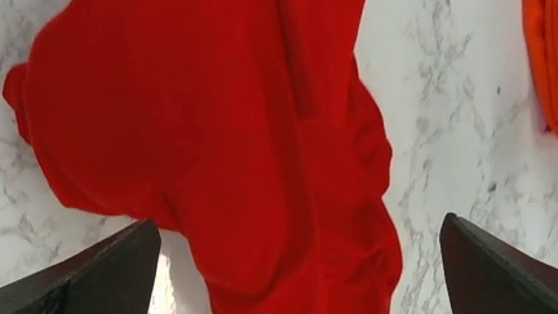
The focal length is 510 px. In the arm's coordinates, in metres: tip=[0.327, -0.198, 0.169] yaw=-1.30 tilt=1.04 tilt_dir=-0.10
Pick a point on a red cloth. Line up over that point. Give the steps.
Red cloth: at (190, 96)
Going straight down, the gripper lands at: (191, 219)
Offset right in the picture: about -0.002 m
Offset up in the picture: about 0.055 m
Picture right, in the arm's axes = (cos(yaw), sin(yaw)) = (cos(-1.30), sin(-1.30)) = (0.267, -0.964)
Picture up, in the arm's axes = (-sin(yaw), cos(yaw)) = (0.964, 0.267)
Move = offset right * picture right + offset up * picture up = -0.002 * (0.267, -0.964) + 0.055 * (0.964, 0.267) = (0.052, 0.017) m
Goal = tip + move = (0.327, -0.198) + (0.052, 0.017) = (0.379, -0.181) m
Distance to move = sqrt(0.052^2 + 0.017^2) = 0.055 m
Lined up to begin with (within 0.02 m)? 0.055 >= 0.02, so no
